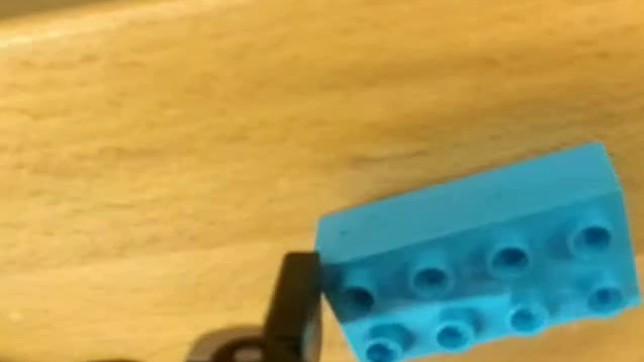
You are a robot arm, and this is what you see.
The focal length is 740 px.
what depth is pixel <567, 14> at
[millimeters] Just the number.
147
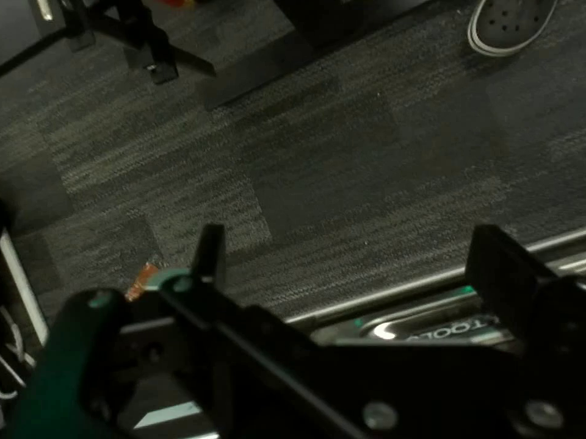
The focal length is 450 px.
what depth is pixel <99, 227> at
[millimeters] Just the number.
1271
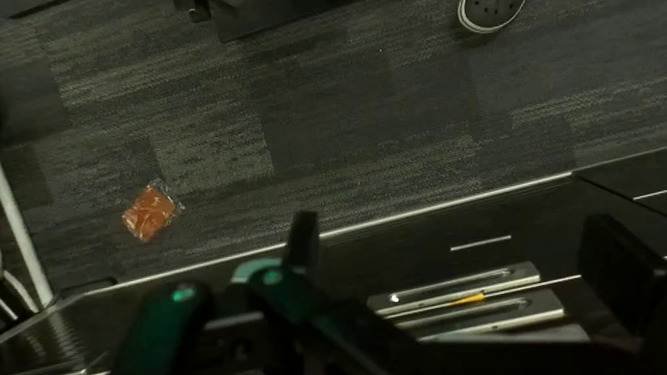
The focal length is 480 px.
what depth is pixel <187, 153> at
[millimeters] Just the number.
1381
